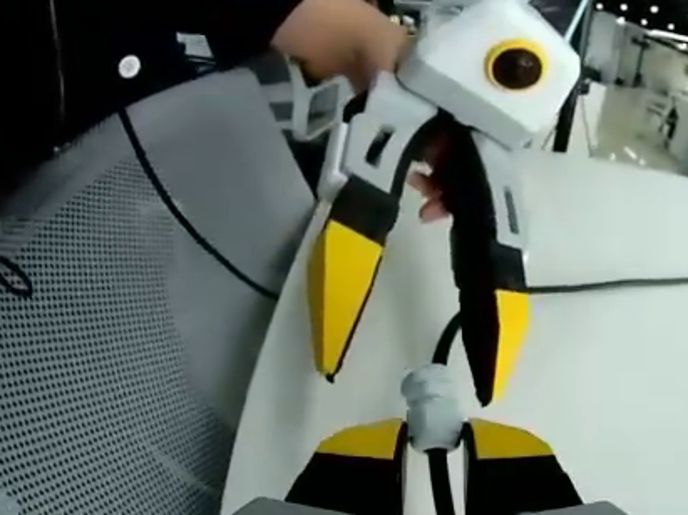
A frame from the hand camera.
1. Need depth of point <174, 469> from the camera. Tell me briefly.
Measured from the camera, point <174, 469> is 6.5 inches away.
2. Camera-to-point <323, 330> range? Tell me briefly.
Relative to the camera, point <323, 330> sits at a depth of 4.7 inches.
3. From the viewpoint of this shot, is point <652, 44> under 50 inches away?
No
